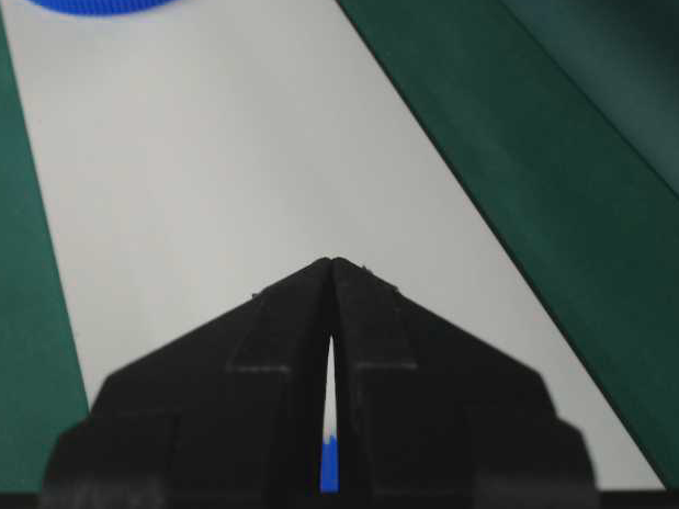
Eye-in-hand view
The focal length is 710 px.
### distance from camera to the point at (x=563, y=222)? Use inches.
15.2 inches

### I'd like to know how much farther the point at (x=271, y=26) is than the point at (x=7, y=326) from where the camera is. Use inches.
5.1 inches

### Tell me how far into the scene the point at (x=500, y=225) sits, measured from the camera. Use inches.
15.2 inches

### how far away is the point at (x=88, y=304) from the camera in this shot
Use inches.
13.9 inches

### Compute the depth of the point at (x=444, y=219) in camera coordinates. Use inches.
15.1 inches

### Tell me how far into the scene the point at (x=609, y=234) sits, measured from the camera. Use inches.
15.0 inches

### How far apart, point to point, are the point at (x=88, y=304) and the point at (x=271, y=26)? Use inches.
9.1 inches

